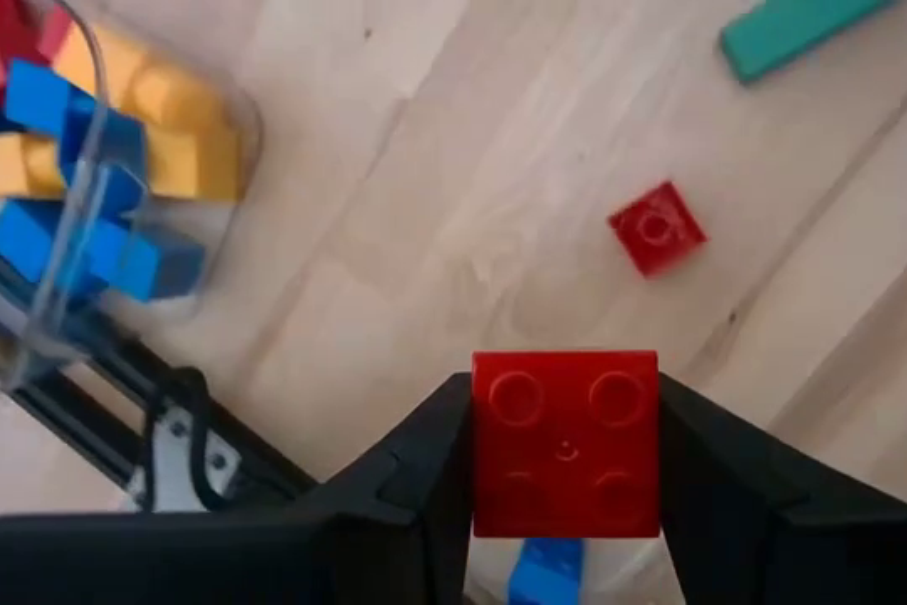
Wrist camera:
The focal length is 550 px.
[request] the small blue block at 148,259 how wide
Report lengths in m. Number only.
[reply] 0.038
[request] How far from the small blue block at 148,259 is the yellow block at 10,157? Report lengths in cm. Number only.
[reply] 9.5
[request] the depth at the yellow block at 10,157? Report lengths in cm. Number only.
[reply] 28.3
